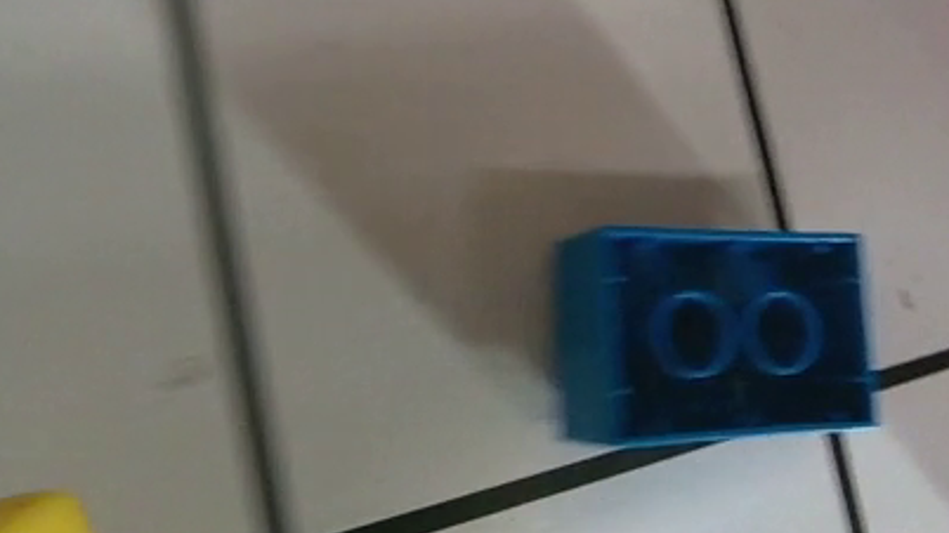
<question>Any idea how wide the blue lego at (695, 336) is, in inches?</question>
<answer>Somewhere near 1.2 in.</answer>
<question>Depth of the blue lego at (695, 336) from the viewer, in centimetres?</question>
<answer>Approximately 14.2 cm.</answer>
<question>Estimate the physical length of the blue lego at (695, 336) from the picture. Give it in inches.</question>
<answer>I make the blue lego at (695, 336) about 2.0 in.</answer>
